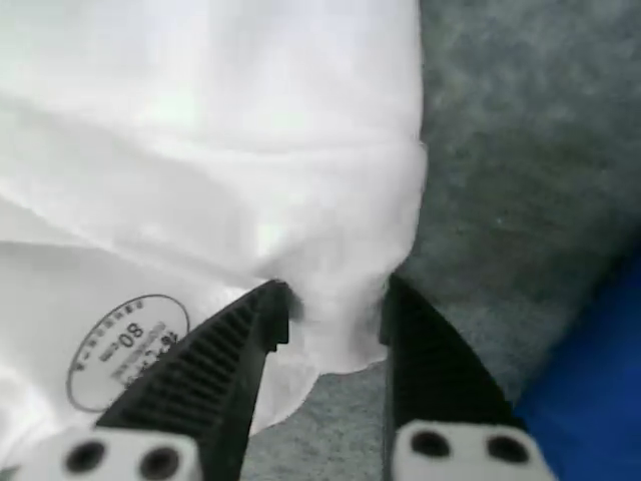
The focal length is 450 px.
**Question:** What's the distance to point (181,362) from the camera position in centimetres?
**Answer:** 9.6 cm

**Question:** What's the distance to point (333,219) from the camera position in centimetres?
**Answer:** 10.6 cm

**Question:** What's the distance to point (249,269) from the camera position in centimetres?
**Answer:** 11.9 cm

